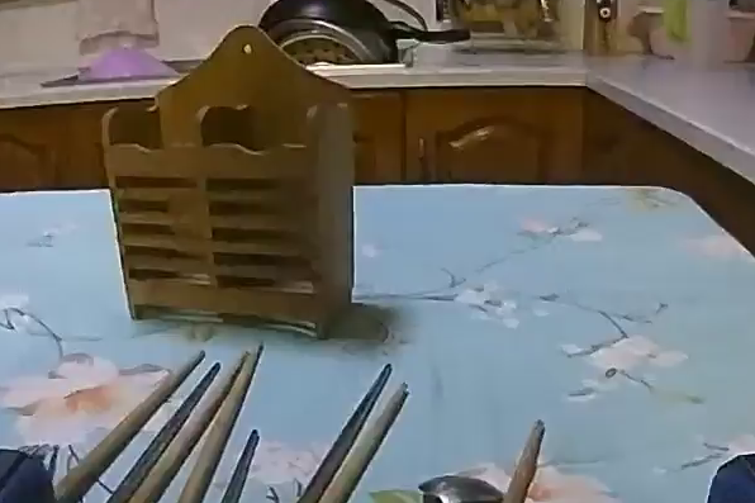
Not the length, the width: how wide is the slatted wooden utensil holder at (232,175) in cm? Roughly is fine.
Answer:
16 cm
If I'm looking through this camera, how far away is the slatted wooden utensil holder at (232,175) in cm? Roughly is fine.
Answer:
45 cm
